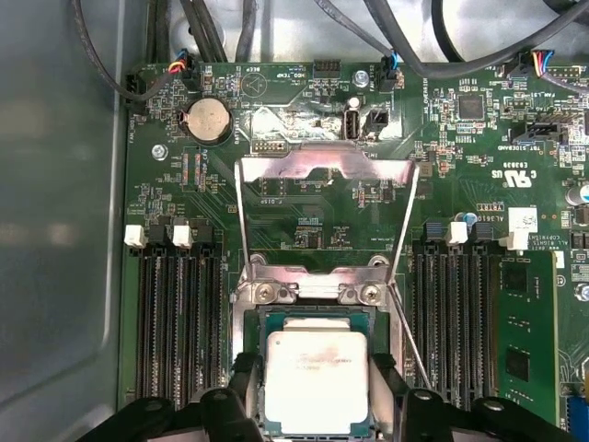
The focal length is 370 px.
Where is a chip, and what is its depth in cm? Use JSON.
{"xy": [471, 105], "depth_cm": 17.0}
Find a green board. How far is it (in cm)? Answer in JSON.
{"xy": [324, 221], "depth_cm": 16.8}
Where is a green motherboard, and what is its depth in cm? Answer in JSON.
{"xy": [498, 315], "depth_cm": 15.5}
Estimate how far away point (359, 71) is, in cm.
17.0
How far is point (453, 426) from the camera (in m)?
0.099
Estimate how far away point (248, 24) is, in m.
0.190
